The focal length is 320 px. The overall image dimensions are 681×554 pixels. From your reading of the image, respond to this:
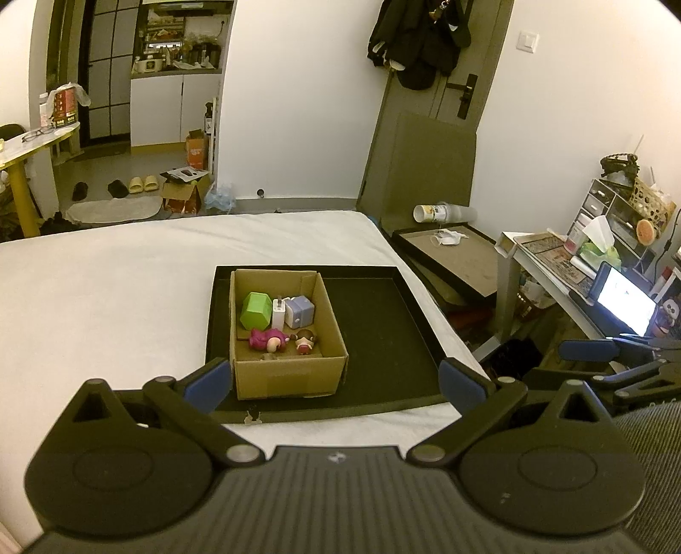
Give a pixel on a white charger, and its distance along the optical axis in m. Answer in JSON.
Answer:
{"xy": [279, 312], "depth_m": 0.522}

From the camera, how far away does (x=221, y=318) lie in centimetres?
55.4

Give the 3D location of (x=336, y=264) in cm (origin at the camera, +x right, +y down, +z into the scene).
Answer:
(0.4, -4.8, 75.6)

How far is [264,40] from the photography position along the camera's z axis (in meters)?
1.196

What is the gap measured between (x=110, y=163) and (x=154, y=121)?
51.5 centimetres

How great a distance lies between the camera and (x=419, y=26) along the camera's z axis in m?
1.002

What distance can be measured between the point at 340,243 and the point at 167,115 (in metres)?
2.358

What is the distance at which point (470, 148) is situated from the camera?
1.065 meters

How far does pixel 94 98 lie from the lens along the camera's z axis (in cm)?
202.1

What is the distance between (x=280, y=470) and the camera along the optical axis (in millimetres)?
52

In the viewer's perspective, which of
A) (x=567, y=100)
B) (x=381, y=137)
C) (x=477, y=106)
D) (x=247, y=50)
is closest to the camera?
(x=567, y=100)

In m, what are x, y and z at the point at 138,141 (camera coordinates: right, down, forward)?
(-1.725, -1.243, 2.177)

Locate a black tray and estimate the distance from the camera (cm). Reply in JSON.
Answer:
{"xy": [383, 341], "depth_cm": 58.9}

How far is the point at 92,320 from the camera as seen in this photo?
47.9cm

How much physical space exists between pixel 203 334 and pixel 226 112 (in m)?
1.352

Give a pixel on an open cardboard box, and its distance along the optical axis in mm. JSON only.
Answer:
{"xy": [290, 379], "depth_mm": 411}

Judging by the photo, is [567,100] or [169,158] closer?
[567,100]

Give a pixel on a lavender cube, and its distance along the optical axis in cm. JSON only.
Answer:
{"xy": [301, 312], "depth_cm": 54.1}

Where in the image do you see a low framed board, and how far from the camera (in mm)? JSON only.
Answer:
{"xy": [460, 260], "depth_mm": 915}

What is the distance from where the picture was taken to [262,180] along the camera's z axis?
174.2 cm

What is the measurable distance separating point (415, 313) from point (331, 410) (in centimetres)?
30.3

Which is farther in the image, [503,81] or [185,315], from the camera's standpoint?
[503,81]

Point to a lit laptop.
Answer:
(626,298)
